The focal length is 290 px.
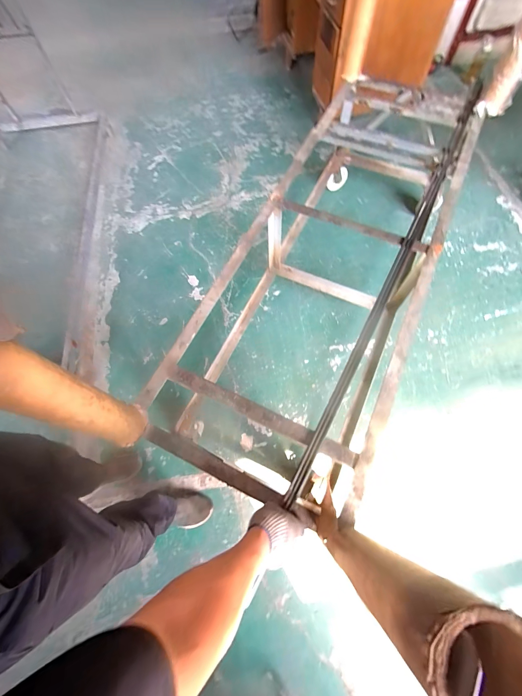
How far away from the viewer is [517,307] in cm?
152.3

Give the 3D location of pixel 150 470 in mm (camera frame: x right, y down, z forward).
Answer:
(-474, 523, 1260)

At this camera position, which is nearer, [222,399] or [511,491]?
[222,399]

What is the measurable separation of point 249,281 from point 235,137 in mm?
1189

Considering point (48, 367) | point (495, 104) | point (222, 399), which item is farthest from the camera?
point (495, 104)

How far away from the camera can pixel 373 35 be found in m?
1.468

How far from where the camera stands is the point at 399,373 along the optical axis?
2.542 feet

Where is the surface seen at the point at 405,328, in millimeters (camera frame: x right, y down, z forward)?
(417, -57, 851)

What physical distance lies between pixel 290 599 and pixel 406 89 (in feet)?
6.942

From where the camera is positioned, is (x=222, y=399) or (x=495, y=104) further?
(x=495, y=104)

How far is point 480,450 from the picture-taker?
1251 millimetres

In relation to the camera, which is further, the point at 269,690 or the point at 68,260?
the point at 68,260

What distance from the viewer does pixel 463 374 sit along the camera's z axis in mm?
1370

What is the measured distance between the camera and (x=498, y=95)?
1159 millimetres

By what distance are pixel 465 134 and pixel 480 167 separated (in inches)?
30.39

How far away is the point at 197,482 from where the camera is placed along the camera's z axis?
1.219m

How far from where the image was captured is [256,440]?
4.190 ft

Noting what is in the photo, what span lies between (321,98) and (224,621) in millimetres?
2442

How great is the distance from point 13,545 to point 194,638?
1.115 feet

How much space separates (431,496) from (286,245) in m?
1.262

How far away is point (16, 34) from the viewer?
5.412ft

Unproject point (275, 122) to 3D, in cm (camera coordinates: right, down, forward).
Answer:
(10.5, -160.9, 209.8)

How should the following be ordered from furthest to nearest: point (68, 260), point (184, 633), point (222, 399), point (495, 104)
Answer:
point (68, 260)
point (495, 104)
point (222, 399)
point (184, 633)
